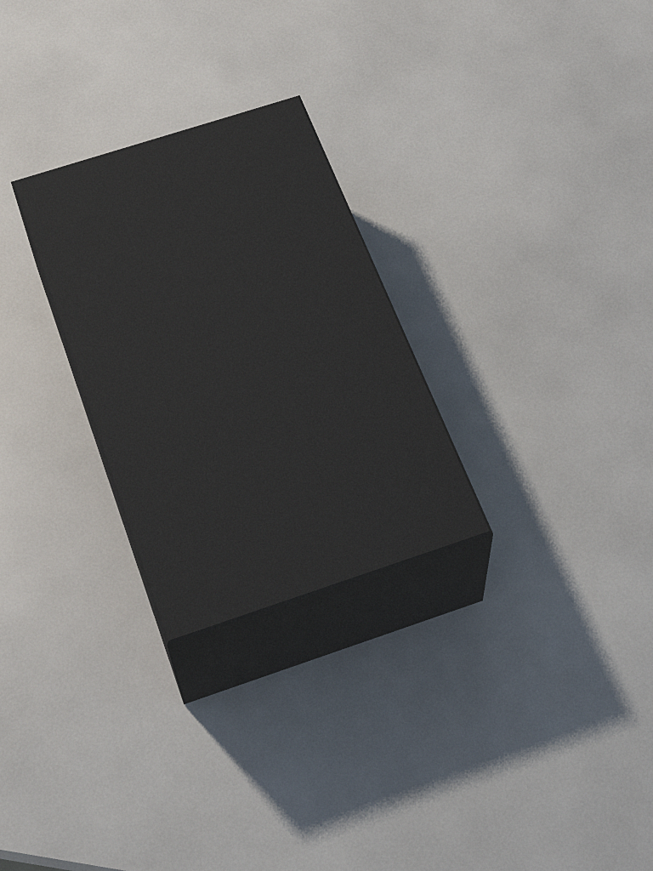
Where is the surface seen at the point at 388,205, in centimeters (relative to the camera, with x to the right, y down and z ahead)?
(2.0, -7.5, 57.5)

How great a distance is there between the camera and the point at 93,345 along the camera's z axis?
49.7 centimetres

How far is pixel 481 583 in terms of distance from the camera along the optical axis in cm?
49.9

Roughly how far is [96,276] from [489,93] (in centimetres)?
16.5

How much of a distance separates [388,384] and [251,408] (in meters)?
0.038

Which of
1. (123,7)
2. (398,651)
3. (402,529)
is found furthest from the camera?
(123,7)

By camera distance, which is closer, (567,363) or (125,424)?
(125,424)

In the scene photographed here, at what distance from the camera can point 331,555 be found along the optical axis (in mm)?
466

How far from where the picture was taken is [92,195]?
0.520m

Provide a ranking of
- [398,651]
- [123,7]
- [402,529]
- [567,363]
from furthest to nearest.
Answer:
[123,7] > [567,363] > [398,651] > [402,529]

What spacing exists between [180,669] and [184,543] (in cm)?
3.5

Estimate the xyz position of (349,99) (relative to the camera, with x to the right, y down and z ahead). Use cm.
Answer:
(0.8, -11.3, 59.5)

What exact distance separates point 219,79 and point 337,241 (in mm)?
117

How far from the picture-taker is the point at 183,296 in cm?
50.3

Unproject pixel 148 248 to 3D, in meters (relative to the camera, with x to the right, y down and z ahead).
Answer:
(-0.051, -0.054, 0.511)

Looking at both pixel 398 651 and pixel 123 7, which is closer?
pixel 398 651

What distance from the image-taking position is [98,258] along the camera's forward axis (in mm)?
510

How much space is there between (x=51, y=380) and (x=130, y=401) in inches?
2.67

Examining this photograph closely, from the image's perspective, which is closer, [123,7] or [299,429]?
[299,429]

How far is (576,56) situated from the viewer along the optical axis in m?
0.602

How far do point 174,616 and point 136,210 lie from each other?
128mm

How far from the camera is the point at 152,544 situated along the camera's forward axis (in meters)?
0.468

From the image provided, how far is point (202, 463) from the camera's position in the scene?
479mm
